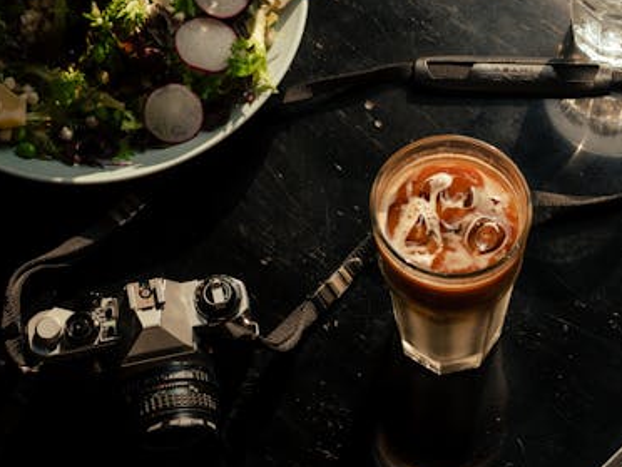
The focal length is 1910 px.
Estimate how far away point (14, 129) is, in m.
1.20
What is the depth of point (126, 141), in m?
1.20
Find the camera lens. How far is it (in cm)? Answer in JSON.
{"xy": [176, 400], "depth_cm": 107.4}
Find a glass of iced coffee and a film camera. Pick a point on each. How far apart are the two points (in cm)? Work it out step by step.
Glass of iced coffee: at (450, 245), depth ≈ 105.8 cm
Film camera: at (151, 347), depth ≈ 108.6 cm
Difference in the image plane ≈ 17.8 cm
Depth difference = 108.6 - 105.8 = 2.8 cm
Total distance = √(difference in the image plane² + depth difference²) = √(17.8² + 2.8²) = 18.0 cm
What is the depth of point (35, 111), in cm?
122.4
